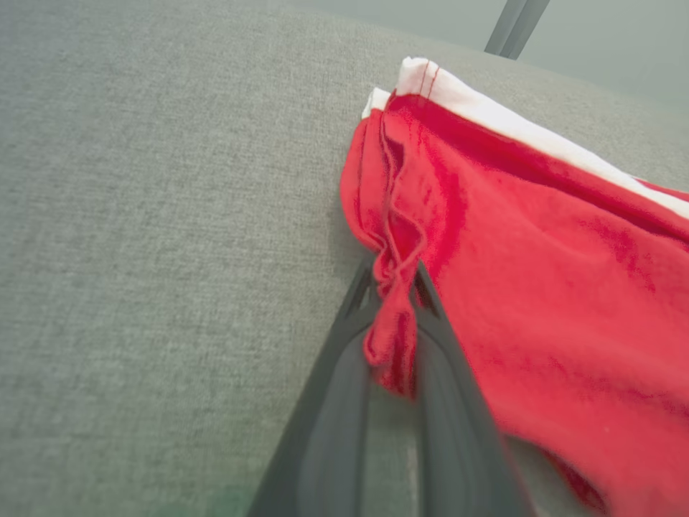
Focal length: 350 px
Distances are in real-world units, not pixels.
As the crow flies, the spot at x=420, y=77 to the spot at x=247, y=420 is 14.4 cm.
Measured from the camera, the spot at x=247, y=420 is 9.6 cm away.
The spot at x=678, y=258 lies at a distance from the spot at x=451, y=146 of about 10.1 cm.
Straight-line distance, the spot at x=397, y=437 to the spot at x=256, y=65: 18.4 cm.
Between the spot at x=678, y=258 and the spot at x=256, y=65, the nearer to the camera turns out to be the spot at x=678, y=258.
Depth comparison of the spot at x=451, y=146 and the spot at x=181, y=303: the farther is the spot at x=451, y=146.
